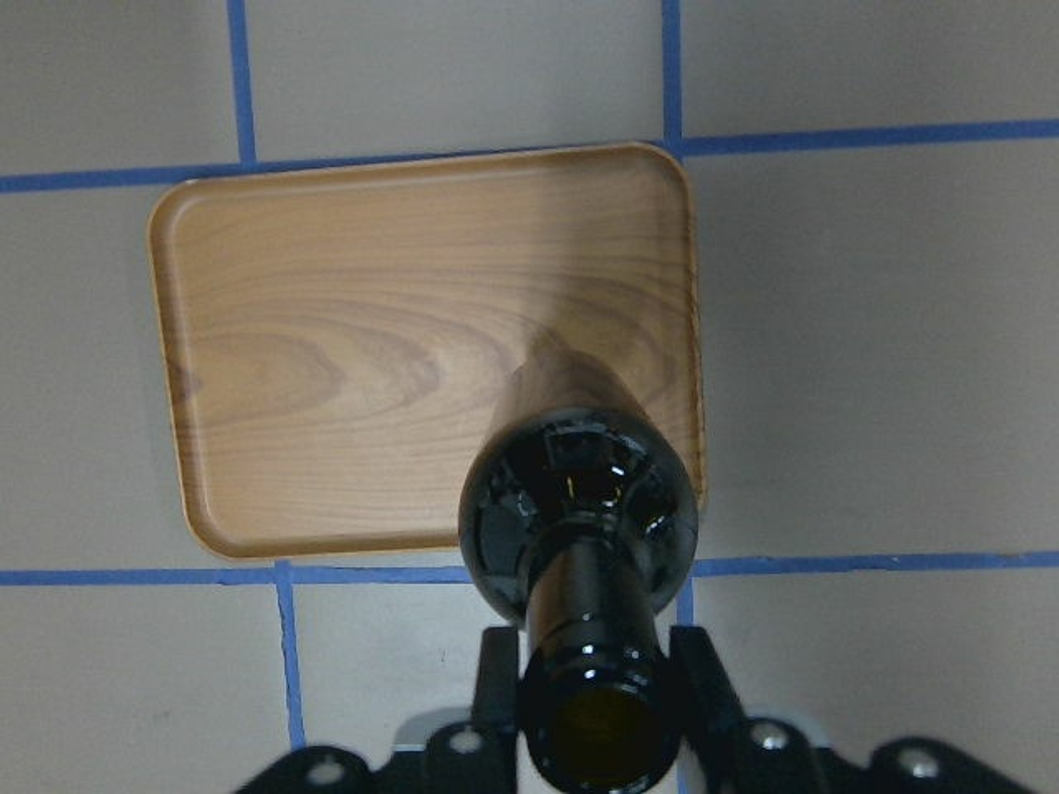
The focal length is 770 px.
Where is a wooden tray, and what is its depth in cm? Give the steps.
Location: (351, 313)
Opposite edges: (169, 376), (696, 332)
Apparent size = sqrt((696 - 169)^2 + (376 - 332)^2) = 529 px
Actual size ≈ 31.0 cm
Distance from the camera = focal length * actual size / apparent size = 770 * 31.0 / 529 = 45.1 cm
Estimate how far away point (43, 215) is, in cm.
45.0
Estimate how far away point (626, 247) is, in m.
0.43
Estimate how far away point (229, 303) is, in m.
0.45
